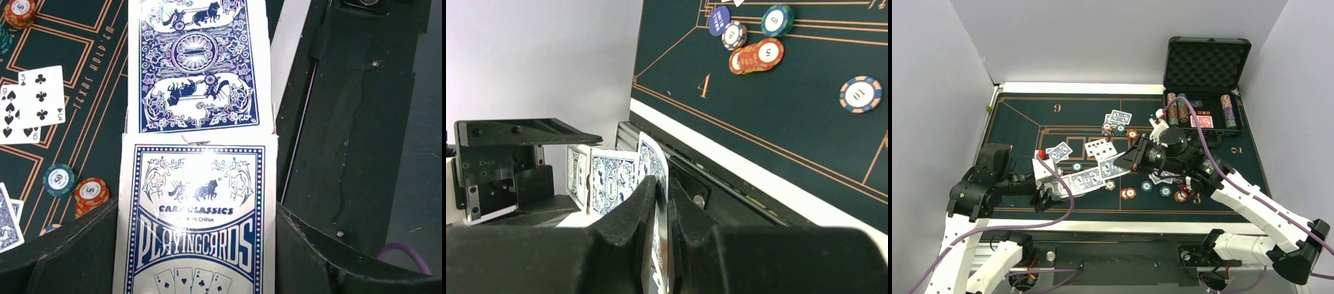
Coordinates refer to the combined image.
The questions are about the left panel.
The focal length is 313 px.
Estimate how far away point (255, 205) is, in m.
0.124
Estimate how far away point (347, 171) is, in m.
0.403
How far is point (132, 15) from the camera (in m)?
0.150
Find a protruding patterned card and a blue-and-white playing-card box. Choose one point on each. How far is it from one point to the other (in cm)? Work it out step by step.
Protruding patterned card: at (191, 63), depth: about 14.2 cm
Blue-and-white playing-card box: at (195, 270), depth: about 12.2 cm
Gap across the image: about 8.8 cm
Depth gap = 14.2 - 12.2 = 2.0 cm
Straight-line distance = sqrt(gap across the image^2 + depth gap^2) = sqrt(8.8^2 + 2.0^2) = 9.0 cm
